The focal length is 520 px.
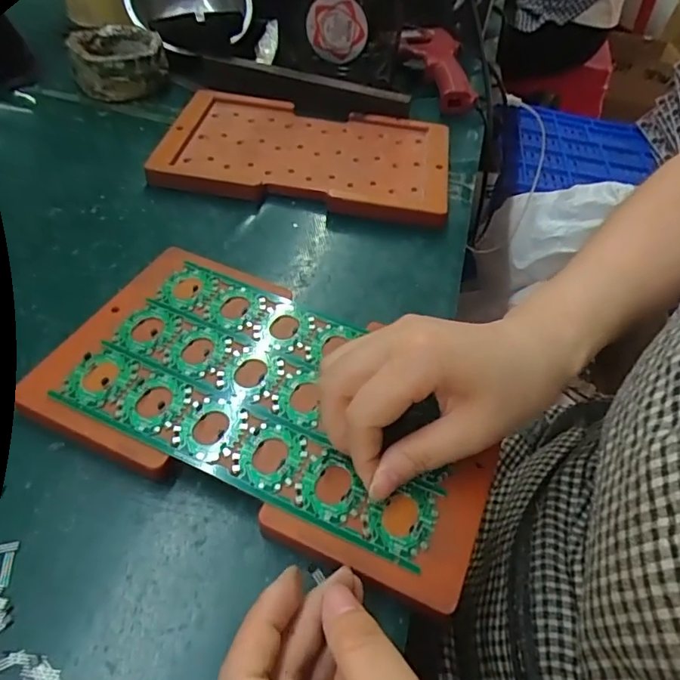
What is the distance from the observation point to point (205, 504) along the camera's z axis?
25.5cm

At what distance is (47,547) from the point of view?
0.236 metres

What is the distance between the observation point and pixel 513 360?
242mm

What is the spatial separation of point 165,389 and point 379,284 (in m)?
0.161

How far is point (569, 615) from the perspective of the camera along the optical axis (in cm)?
25.2

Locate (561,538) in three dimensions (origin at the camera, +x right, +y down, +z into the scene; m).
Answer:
(0.118, 0.106, 0.279)

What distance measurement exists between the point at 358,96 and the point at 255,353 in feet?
1.005

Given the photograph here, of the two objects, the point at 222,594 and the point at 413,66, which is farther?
the point at 413,66

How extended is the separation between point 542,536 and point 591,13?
4.400 ft

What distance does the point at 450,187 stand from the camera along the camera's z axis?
17.19 inches

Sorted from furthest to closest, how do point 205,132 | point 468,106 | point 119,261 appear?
point 468,106 → point 205,132 → point 119,261

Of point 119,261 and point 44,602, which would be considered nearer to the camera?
point 44,602

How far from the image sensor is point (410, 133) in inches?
18.78

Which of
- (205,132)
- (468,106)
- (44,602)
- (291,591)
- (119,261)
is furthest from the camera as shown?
(468,106)

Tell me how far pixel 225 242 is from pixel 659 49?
2.325 metres

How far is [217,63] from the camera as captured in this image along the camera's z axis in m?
0.499

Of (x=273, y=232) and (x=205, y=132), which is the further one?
(x=205, y=132)

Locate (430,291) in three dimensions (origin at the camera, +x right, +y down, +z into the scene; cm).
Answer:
(6.3, -3.4, 36.8)

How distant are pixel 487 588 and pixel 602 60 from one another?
1.455 meters

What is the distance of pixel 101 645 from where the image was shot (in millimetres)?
213

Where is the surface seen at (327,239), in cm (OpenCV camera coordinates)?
(-0.9, -7.4, 38.8)

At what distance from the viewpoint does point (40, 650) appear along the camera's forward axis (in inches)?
8.25

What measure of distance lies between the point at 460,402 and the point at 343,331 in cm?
10.4
